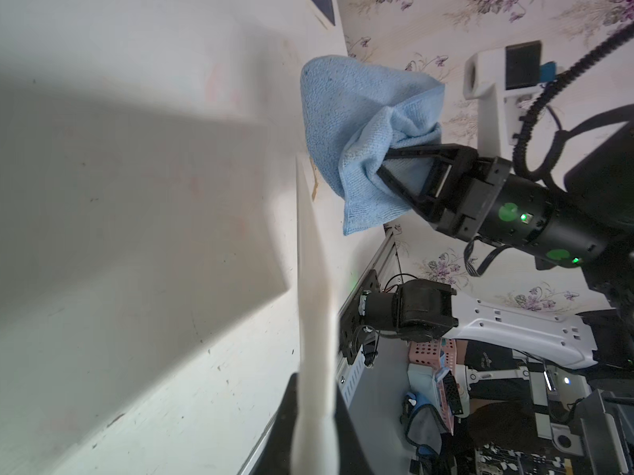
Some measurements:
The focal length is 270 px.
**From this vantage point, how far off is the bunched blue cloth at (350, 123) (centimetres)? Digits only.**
24.2

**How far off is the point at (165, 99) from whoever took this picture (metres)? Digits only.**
0.209

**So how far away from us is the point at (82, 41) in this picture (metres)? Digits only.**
0.164

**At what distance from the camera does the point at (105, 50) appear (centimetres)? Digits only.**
17.5

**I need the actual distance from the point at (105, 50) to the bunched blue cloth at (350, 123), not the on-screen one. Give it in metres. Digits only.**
0.186

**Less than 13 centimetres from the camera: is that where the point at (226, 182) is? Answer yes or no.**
No

